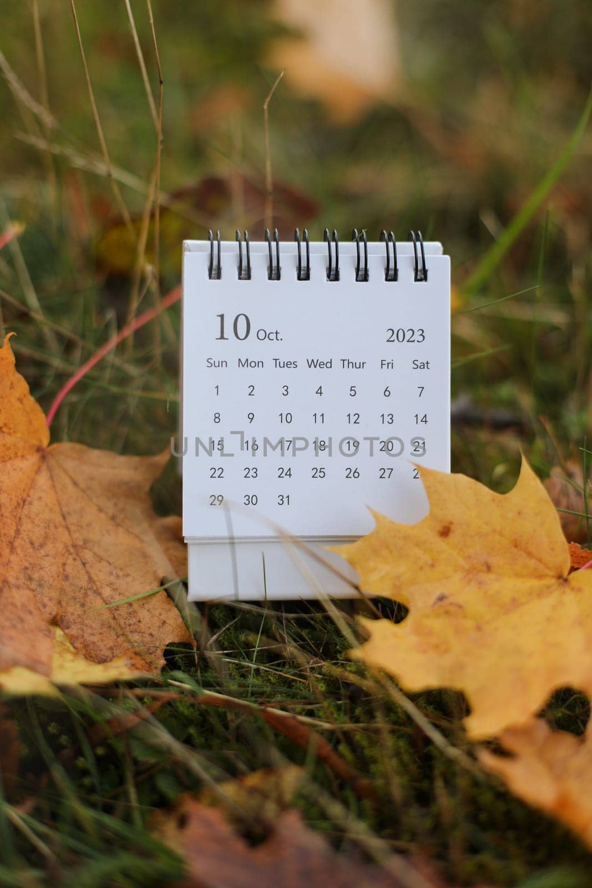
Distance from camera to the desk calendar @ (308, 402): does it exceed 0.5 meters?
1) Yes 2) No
2
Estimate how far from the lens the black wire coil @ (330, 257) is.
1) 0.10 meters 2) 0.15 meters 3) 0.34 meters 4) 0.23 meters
4
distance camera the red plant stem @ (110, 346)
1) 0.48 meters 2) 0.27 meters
2
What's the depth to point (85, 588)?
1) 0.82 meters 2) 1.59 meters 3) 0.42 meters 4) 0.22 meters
4
